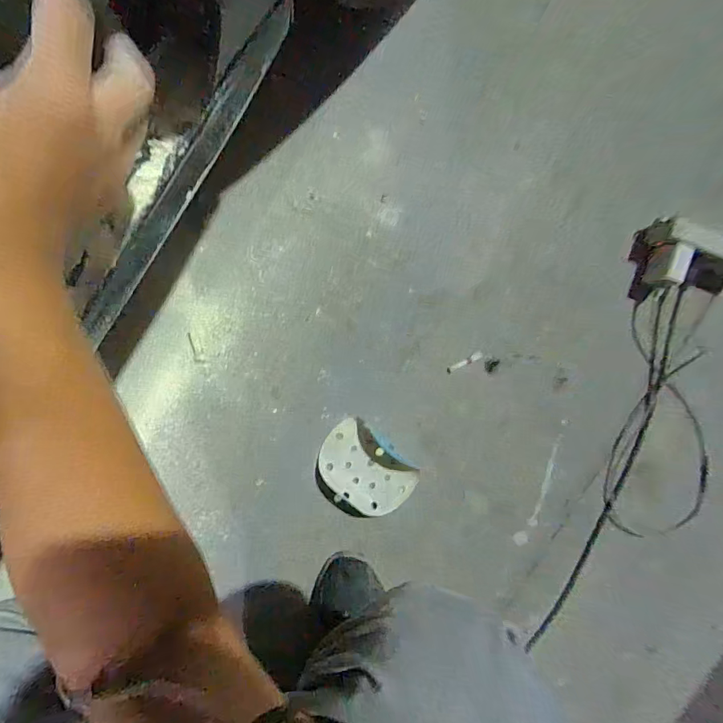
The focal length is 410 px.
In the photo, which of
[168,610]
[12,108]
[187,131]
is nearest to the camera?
[12,108]

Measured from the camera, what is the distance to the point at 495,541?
616mm

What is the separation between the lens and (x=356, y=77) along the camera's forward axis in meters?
0.562

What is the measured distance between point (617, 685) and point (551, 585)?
26.3cm

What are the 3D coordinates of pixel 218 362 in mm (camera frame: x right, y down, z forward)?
(-195, 2, 561)

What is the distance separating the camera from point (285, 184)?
1.825 feet

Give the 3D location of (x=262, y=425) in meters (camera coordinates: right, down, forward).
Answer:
(-0.139, 0.089, 0.574)

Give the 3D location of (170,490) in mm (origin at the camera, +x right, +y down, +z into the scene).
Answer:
(-263, 178, 566)

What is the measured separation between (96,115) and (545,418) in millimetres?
602

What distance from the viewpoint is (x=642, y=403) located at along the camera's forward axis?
60.7 cm

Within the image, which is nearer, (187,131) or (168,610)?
(168,610)

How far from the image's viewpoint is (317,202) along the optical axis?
22.06 inches

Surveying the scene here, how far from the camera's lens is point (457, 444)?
0.605m

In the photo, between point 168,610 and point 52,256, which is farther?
point 168,610

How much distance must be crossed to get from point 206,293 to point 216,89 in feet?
0.943

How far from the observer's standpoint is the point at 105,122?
0.653ft

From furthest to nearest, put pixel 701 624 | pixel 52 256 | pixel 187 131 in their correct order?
pixel 701 624, pixel 187 131, pixel 52 256

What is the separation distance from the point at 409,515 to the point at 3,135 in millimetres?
568

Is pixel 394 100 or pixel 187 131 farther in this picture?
pixel 394 100

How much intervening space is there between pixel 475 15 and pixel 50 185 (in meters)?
0.642

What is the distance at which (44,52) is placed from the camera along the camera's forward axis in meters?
0.177

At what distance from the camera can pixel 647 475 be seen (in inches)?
28.64

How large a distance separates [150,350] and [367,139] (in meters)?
0.412
